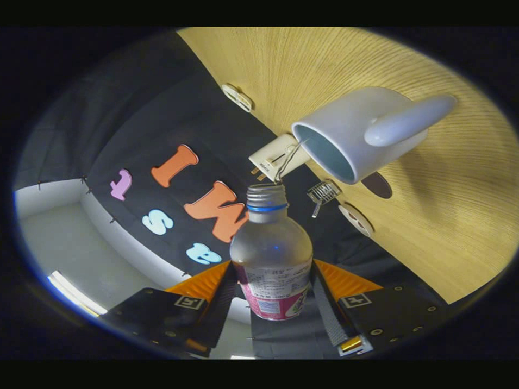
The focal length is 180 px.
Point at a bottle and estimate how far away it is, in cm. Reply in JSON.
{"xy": [271, 252], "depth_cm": 10.9}
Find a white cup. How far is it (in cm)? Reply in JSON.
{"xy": [331, 131], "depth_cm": 9.7}
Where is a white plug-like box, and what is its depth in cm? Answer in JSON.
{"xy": [271, 164], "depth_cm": 41.6}
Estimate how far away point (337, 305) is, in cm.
7.1
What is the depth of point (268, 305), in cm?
11.9
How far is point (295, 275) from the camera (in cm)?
11.2
